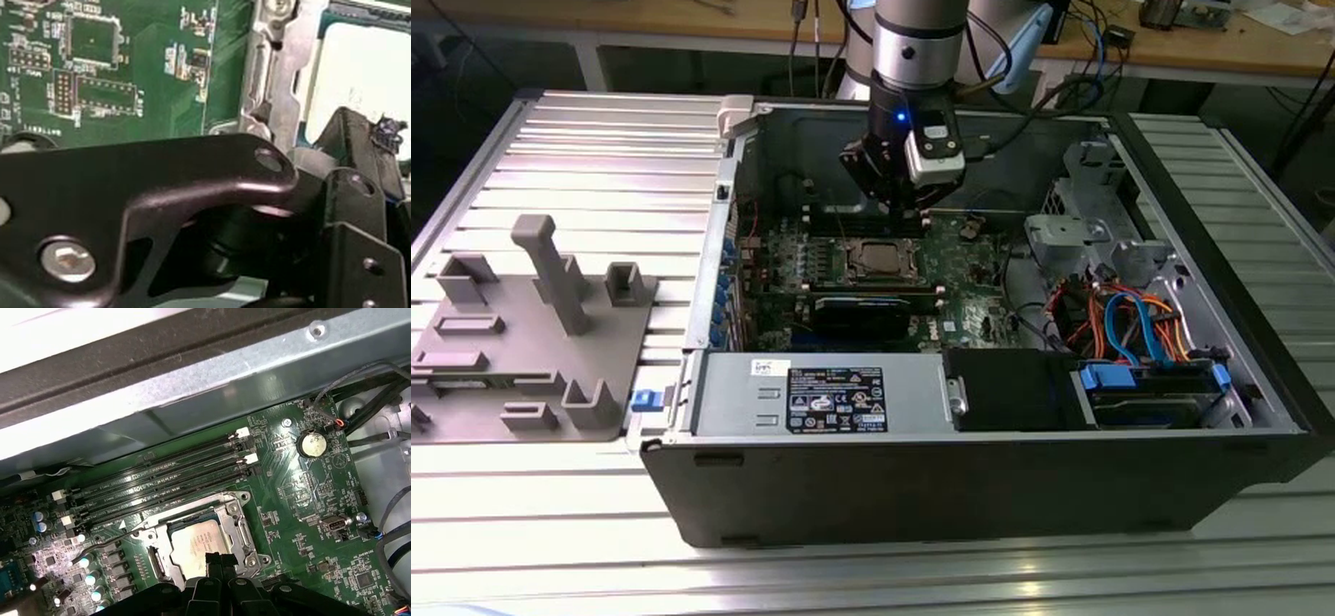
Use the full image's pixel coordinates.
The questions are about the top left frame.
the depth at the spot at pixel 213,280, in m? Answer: about 0.109 m
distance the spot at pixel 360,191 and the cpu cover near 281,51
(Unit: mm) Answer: about 81 mm
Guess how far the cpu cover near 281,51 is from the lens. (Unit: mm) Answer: about 189 mm
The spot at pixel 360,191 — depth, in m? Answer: about 0.119 m
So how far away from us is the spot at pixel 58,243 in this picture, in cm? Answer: about 7.7 cm
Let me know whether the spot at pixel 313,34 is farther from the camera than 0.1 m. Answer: yes
